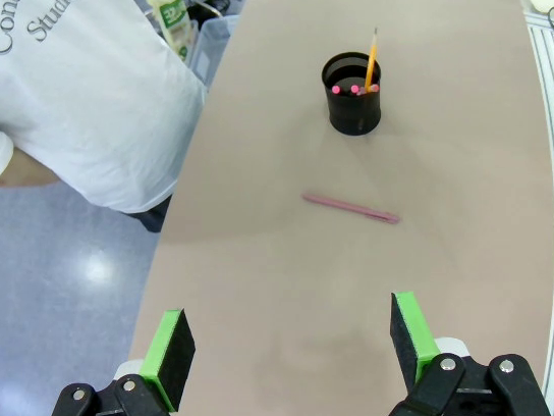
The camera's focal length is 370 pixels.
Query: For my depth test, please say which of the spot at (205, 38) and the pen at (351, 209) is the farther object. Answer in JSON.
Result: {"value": "spot at (205, 38)"}
